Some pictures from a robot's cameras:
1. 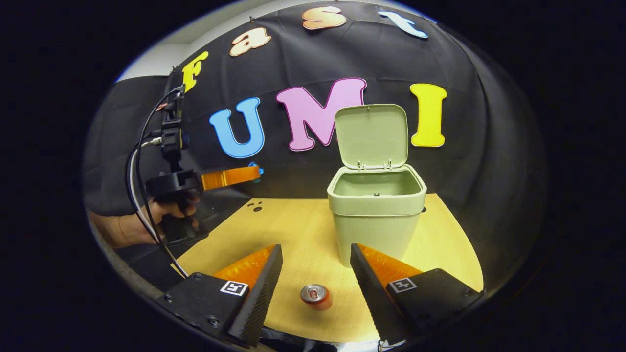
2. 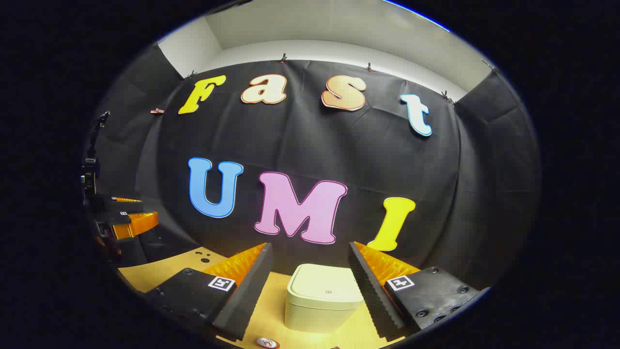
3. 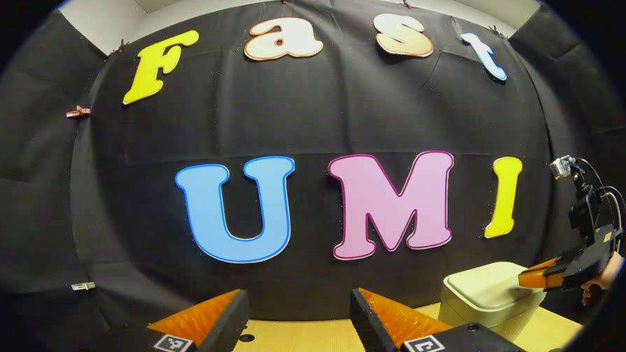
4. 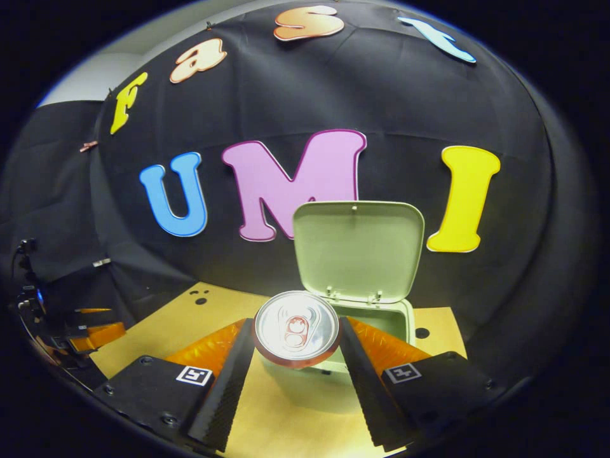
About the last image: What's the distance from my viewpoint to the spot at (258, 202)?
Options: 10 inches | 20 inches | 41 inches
20 inches
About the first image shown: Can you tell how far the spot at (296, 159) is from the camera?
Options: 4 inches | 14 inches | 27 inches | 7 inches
27 inches
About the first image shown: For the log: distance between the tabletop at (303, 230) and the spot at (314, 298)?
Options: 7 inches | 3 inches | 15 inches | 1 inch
15 inches
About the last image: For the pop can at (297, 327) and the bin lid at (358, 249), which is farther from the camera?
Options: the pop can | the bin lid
the bin lid
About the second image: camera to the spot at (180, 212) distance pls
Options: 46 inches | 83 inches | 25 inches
25 inches
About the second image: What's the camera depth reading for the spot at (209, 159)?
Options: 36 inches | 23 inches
23 inches
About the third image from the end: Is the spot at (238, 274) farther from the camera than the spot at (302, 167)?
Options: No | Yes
No
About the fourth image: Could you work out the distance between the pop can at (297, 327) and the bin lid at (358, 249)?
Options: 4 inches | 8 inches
8 inches
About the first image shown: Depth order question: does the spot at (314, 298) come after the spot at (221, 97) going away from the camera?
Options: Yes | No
No
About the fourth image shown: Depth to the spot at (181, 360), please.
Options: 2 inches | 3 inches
3 inches
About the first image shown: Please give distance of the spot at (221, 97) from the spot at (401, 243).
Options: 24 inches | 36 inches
36 inches
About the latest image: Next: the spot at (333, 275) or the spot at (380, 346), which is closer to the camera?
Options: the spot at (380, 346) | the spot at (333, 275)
the spot at (380, 346)
